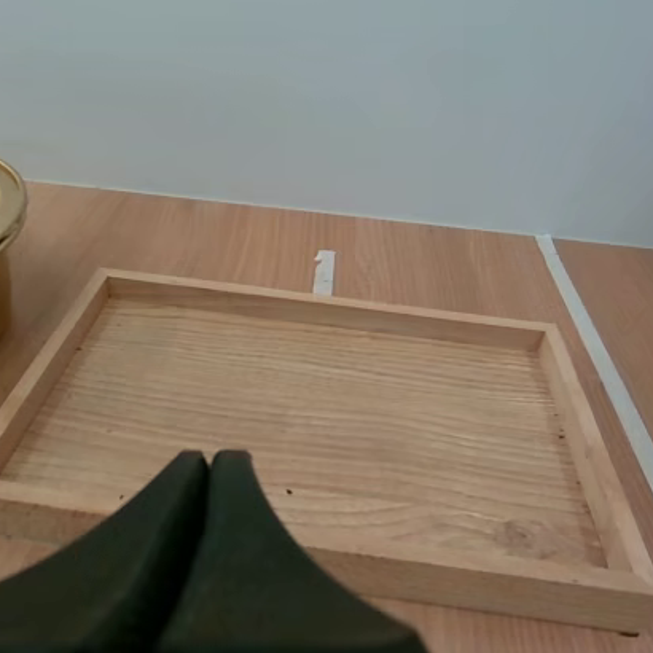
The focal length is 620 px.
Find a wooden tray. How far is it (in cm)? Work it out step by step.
Pixel: (426, 445)
Edges: (11, 396), (618, 482)
Size in the image = sqrt((618 - 11)^2 + (482 - 396)^2) = 613 px
True size ≈ 25.9 cm
Distance from the camera = focal length * true size / size in the image = 620 * 25.9 / 613 = 26.2 cm
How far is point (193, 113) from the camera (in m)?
0.45
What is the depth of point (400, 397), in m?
0.31
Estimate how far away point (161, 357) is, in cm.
31.9
